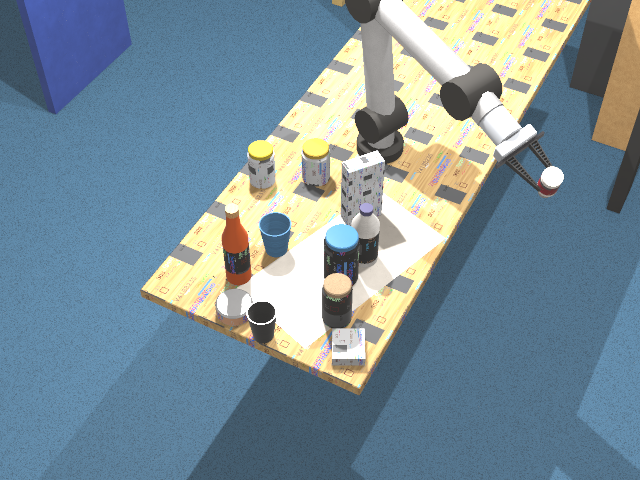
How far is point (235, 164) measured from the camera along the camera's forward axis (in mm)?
3536

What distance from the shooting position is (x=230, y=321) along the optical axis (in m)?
2.10

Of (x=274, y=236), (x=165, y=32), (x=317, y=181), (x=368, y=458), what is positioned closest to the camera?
(x=274, y=236)

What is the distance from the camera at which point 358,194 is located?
2.24 metres

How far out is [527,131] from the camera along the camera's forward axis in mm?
2037

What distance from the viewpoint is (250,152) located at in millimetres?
2324

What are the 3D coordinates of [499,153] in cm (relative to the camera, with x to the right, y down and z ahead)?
(38.7, -18.6, 202.9)

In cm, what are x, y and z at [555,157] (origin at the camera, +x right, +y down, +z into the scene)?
(88.9, -31.1, 355.5)

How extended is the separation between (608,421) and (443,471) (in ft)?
1.74

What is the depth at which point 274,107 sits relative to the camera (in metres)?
3.75

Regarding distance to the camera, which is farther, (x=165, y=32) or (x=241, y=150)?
(x=165, y=32)

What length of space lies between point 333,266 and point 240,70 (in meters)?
1.97

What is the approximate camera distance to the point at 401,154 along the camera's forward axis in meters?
2.48

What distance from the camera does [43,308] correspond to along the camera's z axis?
3094mm

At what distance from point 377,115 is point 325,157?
0.557 ft

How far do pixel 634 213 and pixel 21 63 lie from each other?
2523mm

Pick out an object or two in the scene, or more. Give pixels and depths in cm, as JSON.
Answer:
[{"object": "can", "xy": [233, 306], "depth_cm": 211.1}]
